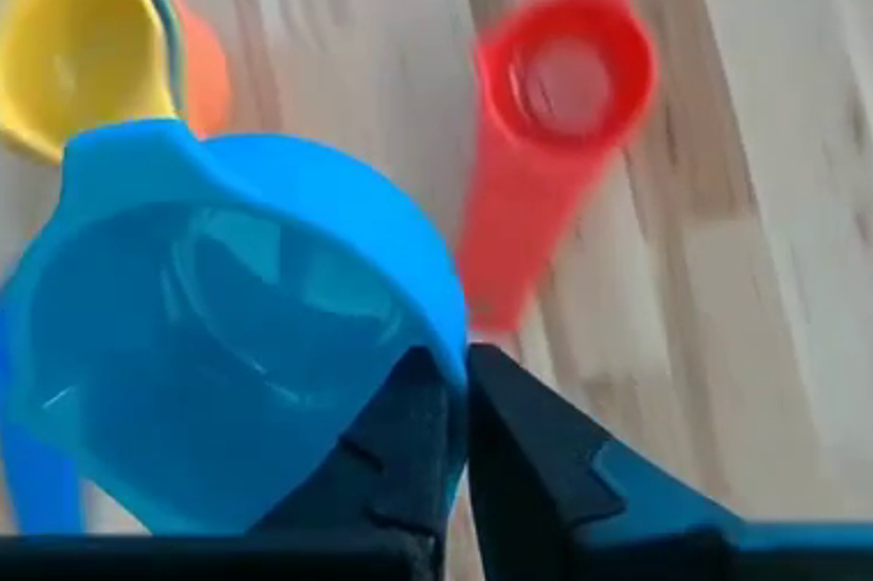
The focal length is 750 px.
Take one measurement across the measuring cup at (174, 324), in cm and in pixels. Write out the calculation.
True span: about 6.6 cm
Edges: (23, 423), (388, 184)
Span in the image = sqrt((388 - 23)^2 + (423 - 184)^2) = 436 px
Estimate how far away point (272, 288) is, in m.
0.128
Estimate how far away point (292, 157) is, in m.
0.104
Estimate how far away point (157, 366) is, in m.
0.127
